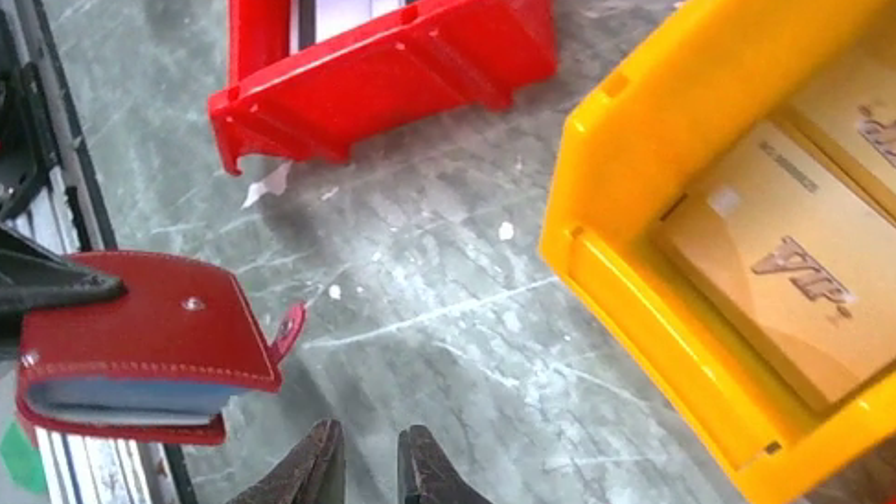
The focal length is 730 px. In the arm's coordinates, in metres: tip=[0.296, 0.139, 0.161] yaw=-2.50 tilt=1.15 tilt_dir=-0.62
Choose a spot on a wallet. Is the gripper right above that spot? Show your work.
Wallet: pixel (146, 365)
Going straight down, the gripper lands at: (617, 452)
Offset right in the picture ~ -0.109 m
Offset up in the picture ~ 0.026 m
Picture right, in the arm's axes = (cos(yaw), sin(yaw)) = (cos(-2.50), sin(-2.50)) = (-0.801, -0.598)
Picture up, in the arm's axes = (-sin(yaw), cos(yaw)) = (0.598, -0.801)
Move = offset right * picture right + offset up * picture up = -0.109 * (-0.801, -0.598) + 0.026 * (0.598, -0.801) = (0.103, 0.044) m
Goal = tip + move = (0.296, 0.139) + (0.103, 0.044) = (0.399, 0.183) m
Distance to move = sqrt(0.103**2 + 0.044**2) = 0.112 m
Lined up (within 0.02 m)? 0.112 >= 0.02, so no
